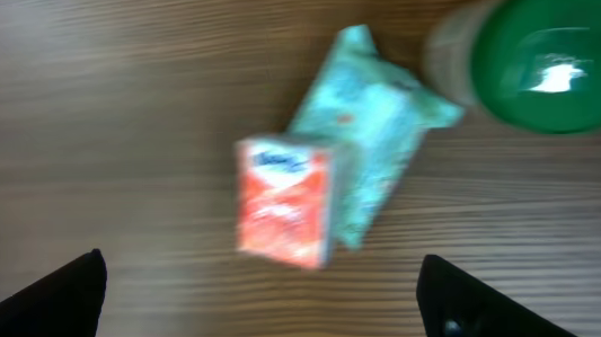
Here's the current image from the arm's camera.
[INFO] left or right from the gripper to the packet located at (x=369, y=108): Right
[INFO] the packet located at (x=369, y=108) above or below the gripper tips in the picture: Above
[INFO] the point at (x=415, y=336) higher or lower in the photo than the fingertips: Lower
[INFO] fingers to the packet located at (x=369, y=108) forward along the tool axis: 12.6 centimetres
